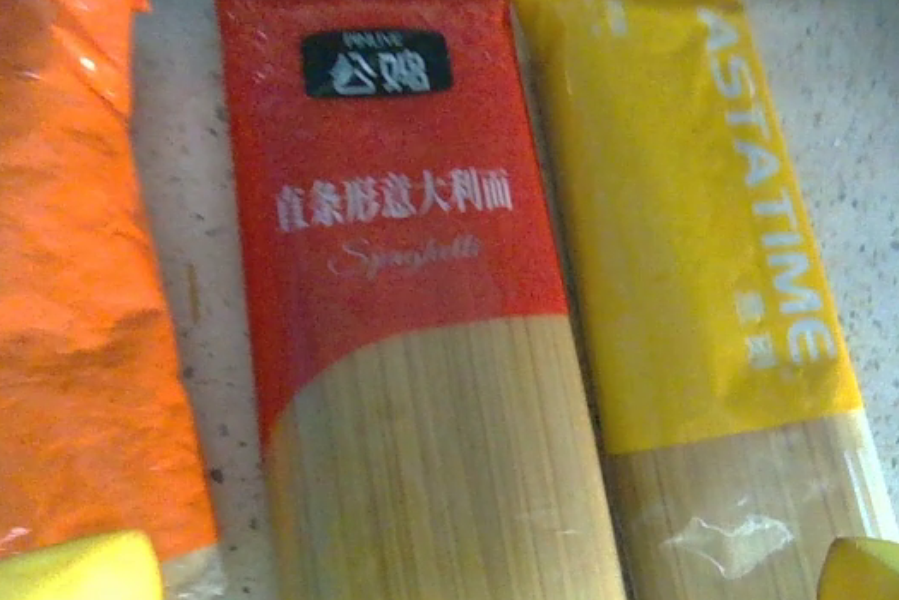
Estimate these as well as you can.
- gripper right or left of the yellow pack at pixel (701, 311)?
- left
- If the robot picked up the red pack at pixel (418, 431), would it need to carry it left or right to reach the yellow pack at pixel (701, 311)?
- right
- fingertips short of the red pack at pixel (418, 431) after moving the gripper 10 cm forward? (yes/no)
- no
